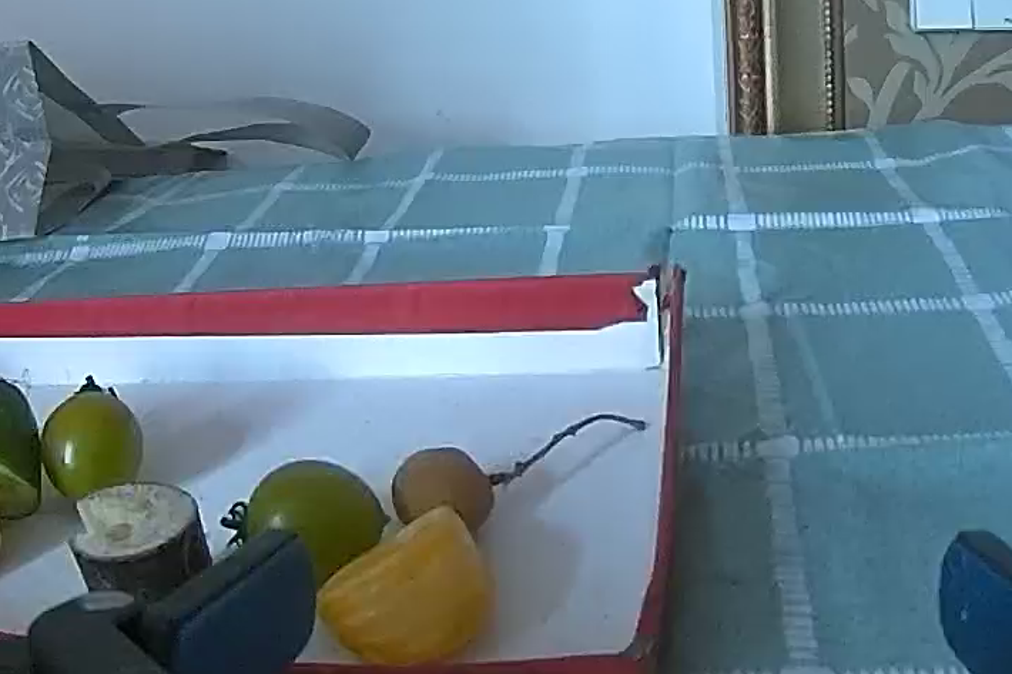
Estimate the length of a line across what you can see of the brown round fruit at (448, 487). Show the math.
Actual size ≈ 2.7 cm
Opposite edges: (393, 481), (493, 493)
Apparent size = √((493 − 393)² + (493 − 481)²) = 101 px
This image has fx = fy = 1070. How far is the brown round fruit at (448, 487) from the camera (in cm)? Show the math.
Depth = focal length × actual size / apparent size = 1070 × 2.7 / 101 = 28.6 cm
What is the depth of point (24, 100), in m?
0.540
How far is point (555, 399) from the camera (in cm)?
35.1
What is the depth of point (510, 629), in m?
0.246
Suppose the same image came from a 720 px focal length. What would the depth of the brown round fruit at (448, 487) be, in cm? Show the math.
Depth = focal length × actual size / apparent size = 720 × 2.7 / 101 = 19.2 cm
